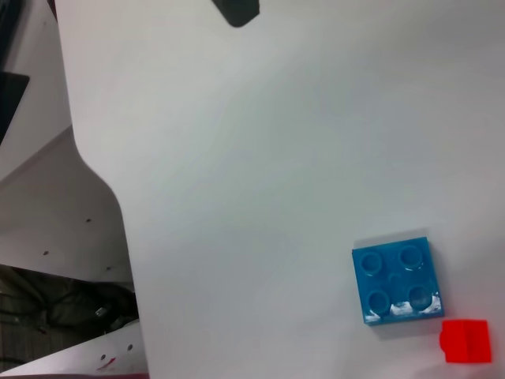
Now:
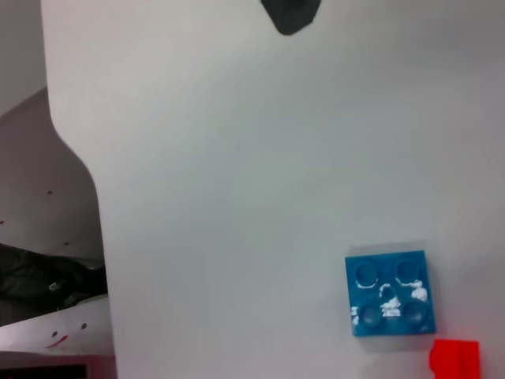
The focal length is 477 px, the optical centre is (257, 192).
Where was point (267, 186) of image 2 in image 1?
[275, 190]
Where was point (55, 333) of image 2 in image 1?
[104, 356]
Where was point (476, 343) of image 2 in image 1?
[485, 321]
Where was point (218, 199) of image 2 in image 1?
[230, 206]
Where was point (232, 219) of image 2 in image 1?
[244, 223]
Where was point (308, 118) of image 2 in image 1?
[308, 122]
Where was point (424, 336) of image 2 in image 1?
[433, 320]
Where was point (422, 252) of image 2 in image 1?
[424, 238]
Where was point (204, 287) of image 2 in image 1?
[223, 289]
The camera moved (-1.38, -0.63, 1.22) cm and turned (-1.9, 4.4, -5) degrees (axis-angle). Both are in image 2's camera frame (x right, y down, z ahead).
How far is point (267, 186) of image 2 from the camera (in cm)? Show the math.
Same point in image 1: (275, 190)
Lens distortion: small
Without the rotation = (275, 190) rotated by (1.9, -4.4, 5) degrees = (239, 174)
Disparity in x = 239 - 267 = -28 px
Pixels from centre = 239 - 257 = -18 px
Depth = (focal length * move right - pixels from centre * move ahead) / disparity = (477 * (-1.38) - (-18) * 1.22) / (-28) = (-658.26 - (-21.96)) / (-28) = -636.3 / (-28) = 22.7 cm
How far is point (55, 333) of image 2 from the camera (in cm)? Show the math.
Same point in image 1: (104, 356)
Lens distortion: small
Without the rotation = (104, 356) rotated by (1.9, -4.4, 5) degrees = (51, 327)
Disparity in y = 327 - 333 = -6 px, too small to triangulate
Depth ~ 73.5 cm
